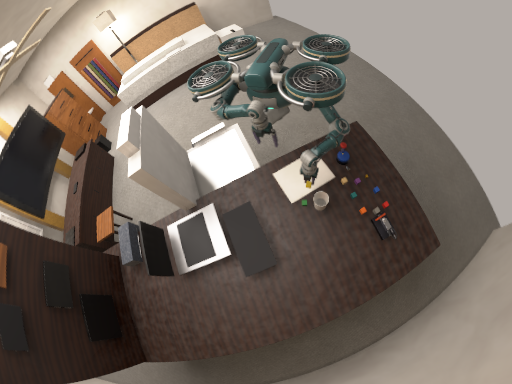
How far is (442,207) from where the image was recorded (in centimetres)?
138.3

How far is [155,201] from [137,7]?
4.375 m

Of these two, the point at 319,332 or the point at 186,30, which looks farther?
the point at 186,30

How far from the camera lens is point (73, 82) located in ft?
9.283

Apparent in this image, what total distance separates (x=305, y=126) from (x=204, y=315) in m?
2.099

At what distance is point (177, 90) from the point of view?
3.229 meters

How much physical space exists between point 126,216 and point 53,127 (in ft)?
6.200

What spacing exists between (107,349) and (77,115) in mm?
4248

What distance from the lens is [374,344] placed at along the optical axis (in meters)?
1.121

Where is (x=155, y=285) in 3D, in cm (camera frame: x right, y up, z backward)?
(-67.2, -62.5, -108.4)

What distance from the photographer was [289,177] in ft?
3.699

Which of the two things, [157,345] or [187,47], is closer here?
[157,345]

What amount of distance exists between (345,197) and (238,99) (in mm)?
2251

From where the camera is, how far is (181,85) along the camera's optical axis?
3.267 meters

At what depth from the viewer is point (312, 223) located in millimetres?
1003

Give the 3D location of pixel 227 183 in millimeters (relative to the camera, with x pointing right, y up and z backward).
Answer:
(-181, 54, -1228)

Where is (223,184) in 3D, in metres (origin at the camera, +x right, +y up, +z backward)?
(-0.223, 0.052, -1.328)

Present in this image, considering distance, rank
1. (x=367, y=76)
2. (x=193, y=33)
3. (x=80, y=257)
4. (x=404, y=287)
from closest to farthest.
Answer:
(x=80, y=257) < (x=404, y=287) < (x=367, y=76) < (x=193, y=33)

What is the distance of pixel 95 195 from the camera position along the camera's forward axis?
223.2 centimetres

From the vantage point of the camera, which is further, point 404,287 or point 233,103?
point 233,103

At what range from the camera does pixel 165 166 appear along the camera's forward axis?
1017mm

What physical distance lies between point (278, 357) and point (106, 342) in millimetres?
1411

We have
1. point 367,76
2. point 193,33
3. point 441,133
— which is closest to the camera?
point 441,133
